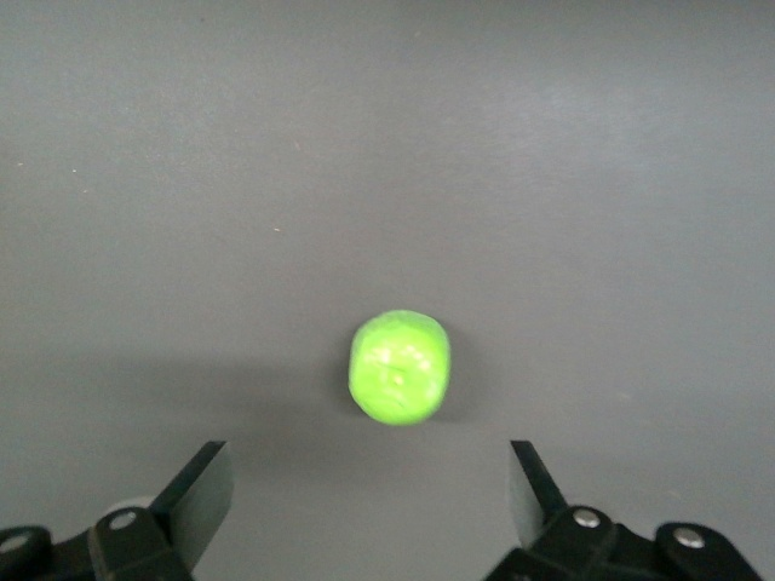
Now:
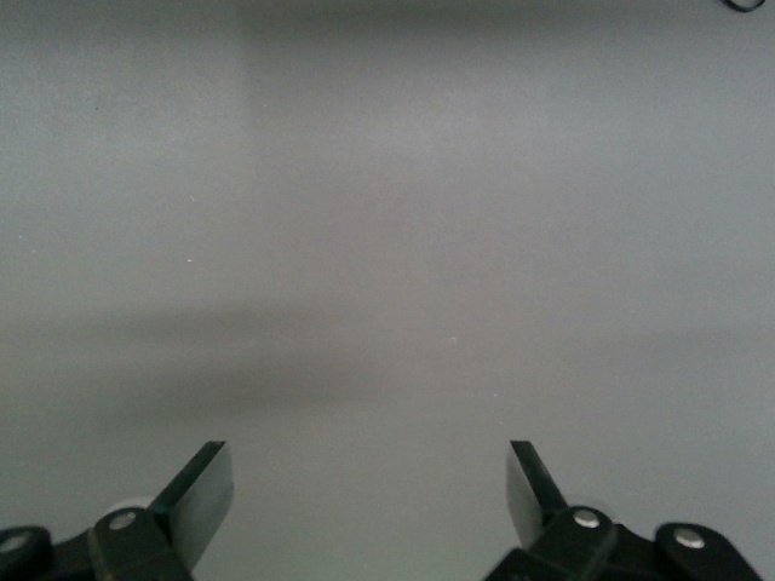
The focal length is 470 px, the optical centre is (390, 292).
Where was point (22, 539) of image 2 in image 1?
on the gripper
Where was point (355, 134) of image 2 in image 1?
[532, 86]
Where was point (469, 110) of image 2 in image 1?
[696, 71]
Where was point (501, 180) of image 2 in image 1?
[731, 174]
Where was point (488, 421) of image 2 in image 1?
hidden
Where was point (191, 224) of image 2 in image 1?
[291, 180]
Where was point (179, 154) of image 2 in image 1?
[294, 85]
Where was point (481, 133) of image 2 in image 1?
[709, 104]
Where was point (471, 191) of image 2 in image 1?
[684, 184]
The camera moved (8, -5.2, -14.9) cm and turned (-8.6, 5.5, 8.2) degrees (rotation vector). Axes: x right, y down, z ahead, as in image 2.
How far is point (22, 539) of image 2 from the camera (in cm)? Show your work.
In image 1: it moves with the camera, so can't triangulate
Depth by eye: about 10.1 cm
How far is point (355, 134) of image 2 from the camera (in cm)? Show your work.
In image 1: (532, 86)
Lens distortion: small
Corrected for the turn = (532, 86) rotated by (8.6, -5.5, -8.2) degrees = (456, -15)
Disparity in y = -15 - 134 = -149 px
Pixels from centre = -15 - 292 = -307 px
Depth = (focal length * move down - pixels from centre * move ahead) / disparity = (470 * (-5.2) - (-307) * (-14.9)) / (-149) = (-2444 - 4574.3) / (-149) = -7018.3 / (-149) = 47.1 cm
